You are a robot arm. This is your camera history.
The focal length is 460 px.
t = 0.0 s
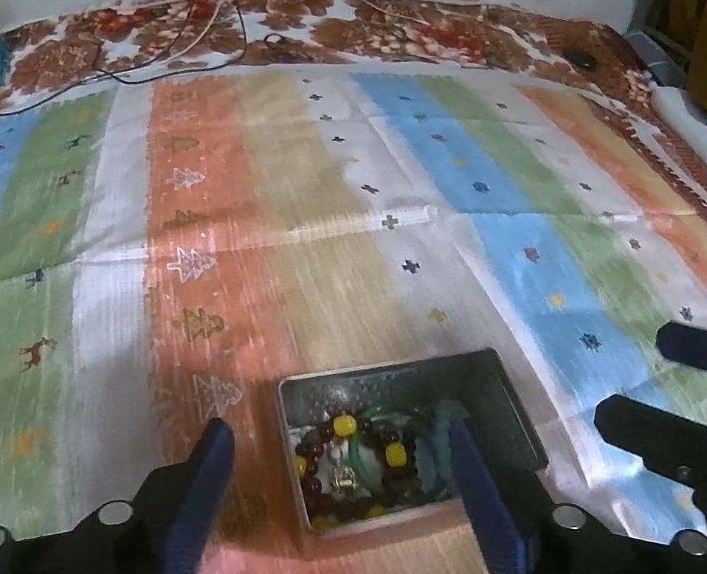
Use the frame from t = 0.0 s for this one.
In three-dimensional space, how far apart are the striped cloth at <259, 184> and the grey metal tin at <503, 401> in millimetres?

328 millimeters

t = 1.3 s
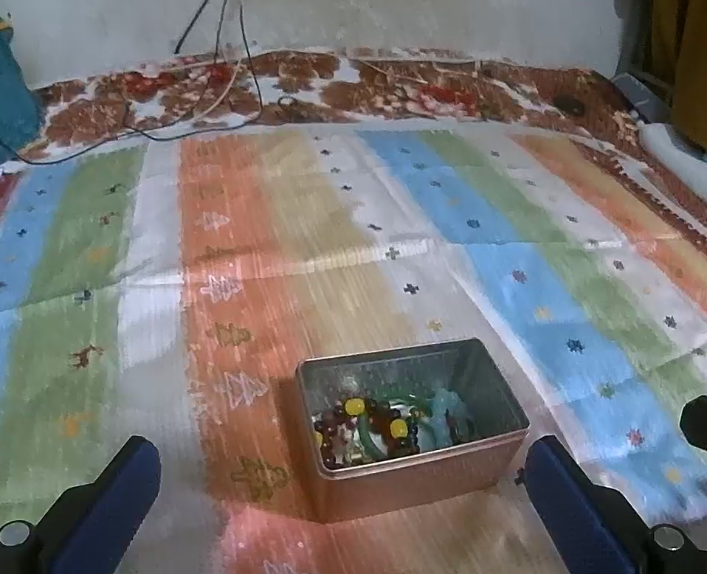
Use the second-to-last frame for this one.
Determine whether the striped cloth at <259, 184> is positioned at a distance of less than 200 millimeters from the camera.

nope

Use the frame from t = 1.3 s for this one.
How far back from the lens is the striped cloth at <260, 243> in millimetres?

508 millimeters

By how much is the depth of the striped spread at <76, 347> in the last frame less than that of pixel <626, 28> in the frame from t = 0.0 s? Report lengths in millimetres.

720 millimeters

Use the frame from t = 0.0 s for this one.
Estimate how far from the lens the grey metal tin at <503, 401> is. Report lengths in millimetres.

263 millimeters

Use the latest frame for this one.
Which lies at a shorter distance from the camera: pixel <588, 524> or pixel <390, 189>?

pixel <588, 524>

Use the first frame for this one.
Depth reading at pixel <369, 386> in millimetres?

268 millimeters

